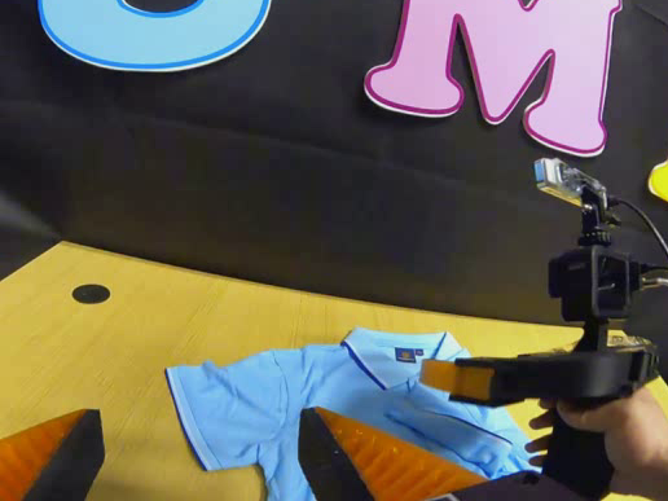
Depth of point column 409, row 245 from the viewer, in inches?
about 21.9 in
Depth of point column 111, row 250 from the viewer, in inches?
about 23.2 in
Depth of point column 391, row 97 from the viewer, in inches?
about 17.0 in
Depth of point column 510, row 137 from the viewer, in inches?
about 18.4 in
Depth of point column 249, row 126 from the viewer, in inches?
about 17.4 in
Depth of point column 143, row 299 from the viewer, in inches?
about 19.9 in
